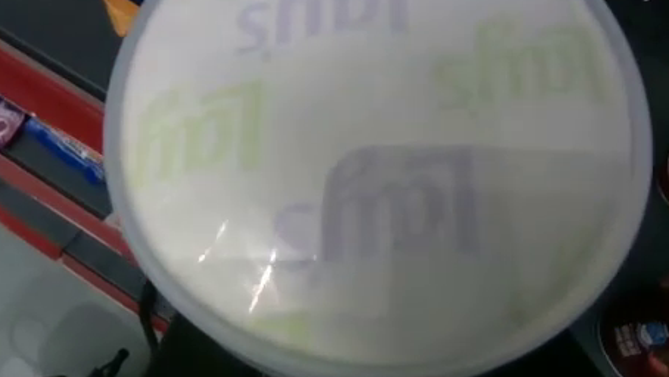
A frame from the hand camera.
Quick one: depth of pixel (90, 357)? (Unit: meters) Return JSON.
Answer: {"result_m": 1.047}
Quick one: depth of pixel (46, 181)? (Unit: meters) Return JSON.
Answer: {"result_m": 0.704}
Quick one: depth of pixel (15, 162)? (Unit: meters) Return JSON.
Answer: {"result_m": 0.711}
